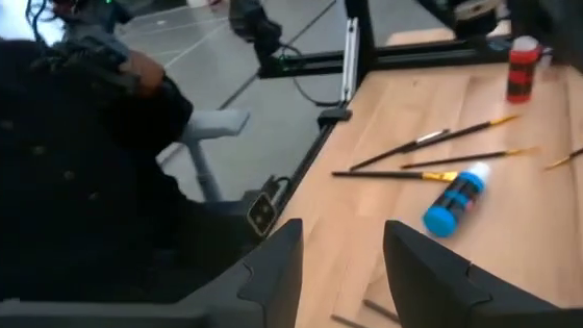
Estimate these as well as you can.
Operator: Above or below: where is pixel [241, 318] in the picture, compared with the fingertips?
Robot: Below.
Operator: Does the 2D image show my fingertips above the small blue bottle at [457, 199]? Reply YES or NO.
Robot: NO.
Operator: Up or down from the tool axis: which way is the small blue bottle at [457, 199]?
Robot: Down.
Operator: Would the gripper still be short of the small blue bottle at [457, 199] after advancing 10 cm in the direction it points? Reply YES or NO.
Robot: YES.
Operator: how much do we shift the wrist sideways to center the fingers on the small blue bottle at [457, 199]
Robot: Right: 13.9 cm.
